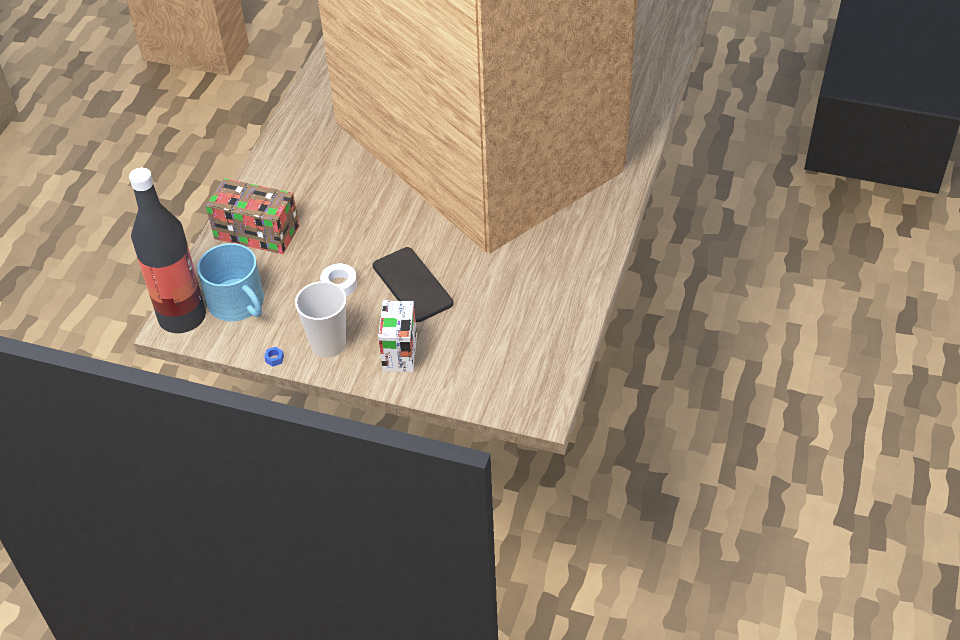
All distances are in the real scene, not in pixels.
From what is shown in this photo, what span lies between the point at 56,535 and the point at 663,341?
1.497 m

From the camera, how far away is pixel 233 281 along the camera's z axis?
219.1cm

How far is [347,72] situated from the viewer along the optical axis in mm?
2292

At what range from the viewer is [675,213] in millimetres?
3192

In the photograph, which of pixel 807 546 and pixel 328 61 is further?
pixel 807 546

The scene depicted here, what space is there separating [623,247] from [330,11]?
2.008 ft

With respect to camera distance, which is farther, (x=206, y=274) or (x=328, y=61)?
(x=328, y=61)

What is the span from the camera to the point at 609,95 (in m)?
2.173

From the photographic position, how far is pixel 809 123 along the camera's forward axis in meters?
3.382

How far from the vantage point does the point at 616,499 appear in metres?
2.682

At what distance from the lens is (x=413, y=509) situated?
1481 millimetres

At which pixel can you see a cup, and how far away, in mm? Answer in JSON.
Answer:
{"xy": [323, 317], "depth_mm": 2097}

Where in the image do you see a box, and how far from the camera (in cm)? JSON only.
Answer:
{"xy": [397, 336], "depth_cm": 200.3}

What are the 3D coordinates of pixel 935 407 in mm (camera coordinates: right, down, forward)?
(934, 179, 2804)

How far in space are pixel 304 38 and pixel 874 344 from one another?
1.713m

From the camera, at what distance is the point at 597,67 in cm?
210.8

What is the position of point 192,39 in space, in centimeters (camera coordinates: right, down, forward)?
(-73.8, -72.0, 350.8)

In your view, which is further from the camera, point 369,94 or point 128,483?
point 369,94

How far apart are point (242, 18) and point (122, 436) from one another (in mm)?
2221
